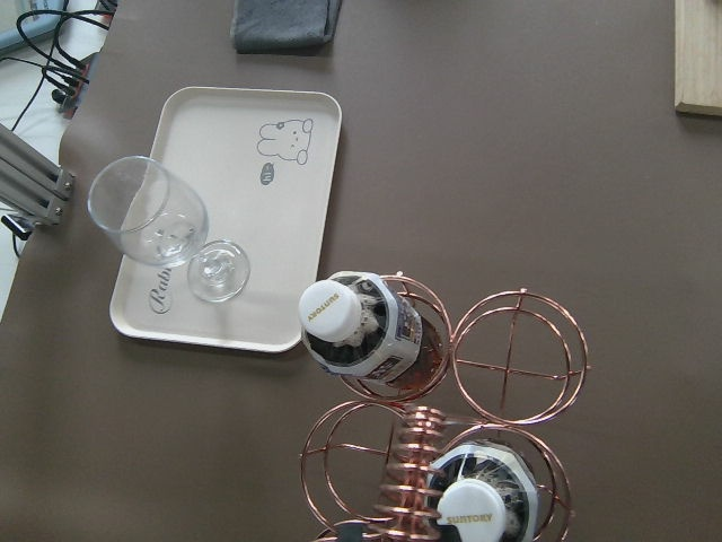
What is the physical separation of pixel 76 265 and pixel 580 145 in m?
0.584

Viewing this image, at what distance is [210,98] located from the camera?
0.642 m

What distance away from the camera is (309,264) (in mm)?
571

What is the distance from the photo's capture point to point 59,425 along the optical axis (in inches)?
21.57

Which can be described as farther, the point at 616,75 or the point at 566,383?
the point at 616,75

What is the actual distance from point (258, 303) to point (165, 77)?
32.5 centimetres

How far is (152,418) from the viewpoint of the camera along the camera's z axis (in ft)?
1.775

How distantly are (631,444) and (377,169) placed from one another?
37.9 cm

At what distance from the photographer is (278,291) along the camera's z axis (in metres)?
0.567

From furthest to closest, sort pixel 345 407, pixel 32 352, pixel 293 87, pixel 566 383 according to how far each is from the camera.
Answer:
pixel 293 87 > pixel 32 352 > pixel 345 407 > pixel 566 383

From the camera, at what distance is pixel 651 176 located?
56.3 centimetres

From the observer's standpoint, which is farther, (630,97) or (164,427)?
(630,97)

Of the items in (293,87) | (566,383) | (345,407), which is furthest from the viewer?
(293,87)

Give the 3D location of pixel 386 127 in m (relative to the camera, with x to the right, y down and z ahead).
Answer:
(0.029, -0.171, 0.611)

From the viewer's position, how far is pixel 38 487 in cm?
53.1

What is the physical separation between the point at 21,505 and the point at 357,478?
342mm

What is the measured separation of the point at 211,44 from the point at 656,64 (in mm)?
536

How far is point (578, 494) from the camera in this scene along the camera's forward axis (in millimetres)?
484

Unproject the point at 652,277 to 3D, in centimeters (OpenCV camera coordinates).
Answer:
(29.6, 0.3, 53.4)

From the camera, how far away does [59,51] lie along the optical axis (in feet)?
2.460

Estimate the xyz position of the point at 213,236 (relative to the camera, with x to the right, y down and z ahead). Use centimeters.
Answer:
(-16.7, -4.2, 59.2)

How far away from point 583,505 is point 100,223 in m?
0.480
